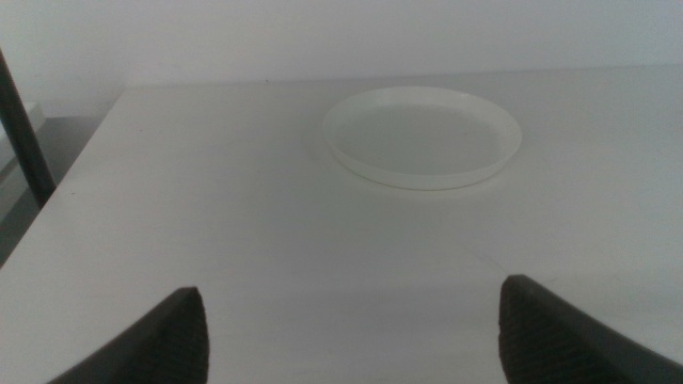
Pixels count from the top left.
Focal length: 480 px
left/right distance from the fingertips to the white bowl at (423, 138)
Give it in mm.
To line the gripper up with the white bowl at (423, 138), it needs to move 78 mm to the right.

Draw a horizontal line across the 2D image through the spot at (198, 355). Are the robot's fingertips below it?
No.

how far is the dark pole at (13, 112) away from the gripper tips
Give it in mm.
Right now, the dark pole at (13, 112) is 371 mm from the gripper tips.

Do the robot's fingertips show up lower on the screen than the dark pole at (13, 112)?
Yes.

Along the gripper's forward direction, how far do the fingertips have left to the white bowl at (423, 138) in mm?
The gripper's remaining advance to be level with the white bowl at (423, 138) is 363 mm.

